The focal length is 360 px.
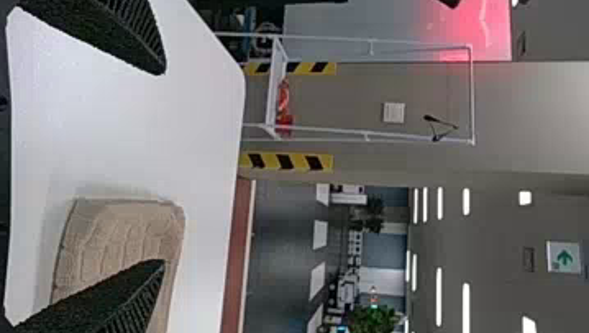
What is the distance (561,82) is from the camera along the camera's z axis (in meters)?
1.978

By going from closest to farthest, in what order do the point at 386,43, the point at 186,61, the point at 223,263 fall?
the point at 186,61 < the point at 223,263 < the point at 386,43

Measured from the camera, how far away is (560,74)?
1988mm

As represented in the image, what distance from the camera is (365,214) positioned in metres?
13.267

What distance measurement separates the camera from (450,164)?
2.031 metres

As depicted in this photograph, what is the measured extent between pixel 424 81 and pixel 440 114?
232mm

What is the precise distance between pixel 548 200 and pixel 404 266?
33.288ft

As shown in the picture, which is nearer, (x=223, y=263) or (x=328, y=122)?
(x=223, y=263)

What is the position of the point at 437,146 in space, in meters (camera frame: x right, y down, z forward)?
(0.844, -0.116, 2.064)

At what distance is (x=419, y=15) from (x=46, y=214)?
2.465 m

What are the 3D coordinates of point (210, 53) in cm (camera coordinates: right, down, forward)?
(-12.5, -17.0, 53.8)

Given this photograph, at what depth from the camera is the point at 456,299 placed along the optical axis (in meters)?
6.454

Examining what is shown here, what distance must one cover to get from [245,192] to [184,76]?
261.7 cm

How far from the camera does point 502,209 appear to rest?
4.401 m

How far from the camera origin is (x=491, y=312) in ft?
15.254

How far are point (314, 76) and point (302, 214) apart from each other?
3.521 meters

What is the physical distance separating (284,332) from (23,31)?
487.5 centimetres

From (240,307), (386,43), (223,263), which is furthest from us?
(240,307)

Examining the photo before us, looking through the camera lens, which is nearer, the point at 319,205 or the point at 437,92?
the point at 437,92

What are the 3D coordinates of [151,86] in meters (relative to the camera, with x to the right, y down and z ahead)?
(-0.161, -0.091, 0.406)

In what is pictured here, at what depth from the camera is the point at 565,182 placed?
2.099 meters

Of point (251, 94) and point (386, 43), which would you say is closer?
point (386, 43)

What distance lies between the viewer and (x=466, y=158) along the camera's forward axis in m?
2.017
